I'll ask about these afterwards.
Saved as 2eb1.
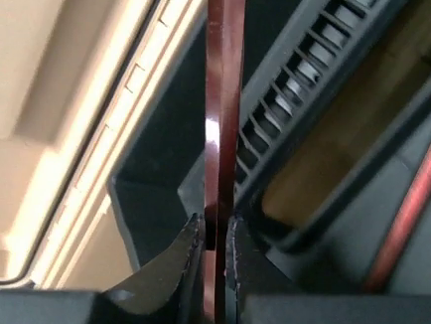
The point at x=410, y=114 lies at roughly 5.9 inches from the camera.
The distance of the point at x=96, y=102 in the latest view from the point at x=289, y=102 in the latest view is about 6.7 inches.
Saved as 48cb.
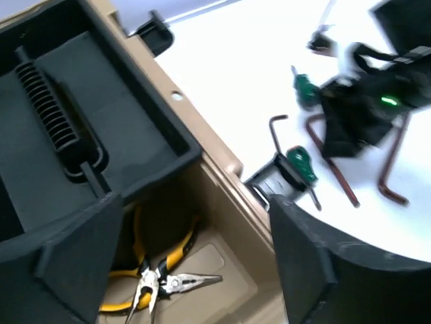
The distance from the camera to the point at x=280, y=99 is 21.0 inches.
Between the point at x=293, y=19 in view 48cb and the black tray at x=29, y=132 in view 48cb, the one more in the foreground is the black tray at x=29, y=132 in view 48cb.
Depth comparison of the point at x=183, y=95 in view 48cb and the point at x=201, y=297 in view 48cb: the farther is the point at x=201, y=297 in view 48cb.
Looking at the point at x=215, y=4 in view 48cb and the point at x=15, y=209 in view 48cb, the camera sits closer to the point at x=15, y=209 in view 48cb.
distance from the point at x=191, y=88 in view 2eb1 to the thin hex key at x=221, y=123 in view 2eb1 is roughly 5.2 inches
